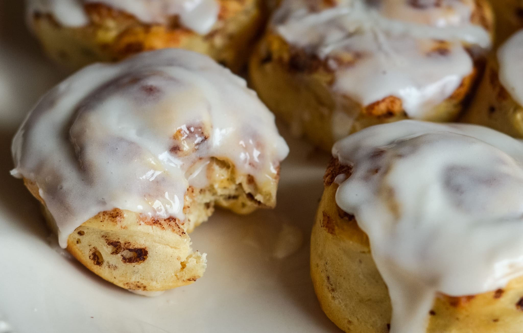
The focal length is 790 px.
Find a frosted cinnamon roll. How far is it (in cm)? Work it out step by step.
Location: (148, 161)
Edges: (39, 199), (273, 119)
Size in the image = sqrt((273 - 39)**2 + (199 - 119)**2) = 247 px
Actual size ~ 6.6 cm
Distance = focal length * actual size / size in the image = 790 * 6.6 / 247 = 21.1 cm
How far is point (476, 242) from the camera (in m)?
0.183
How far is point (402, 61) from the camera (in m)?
0.243
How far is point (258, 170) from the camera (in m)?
0.223
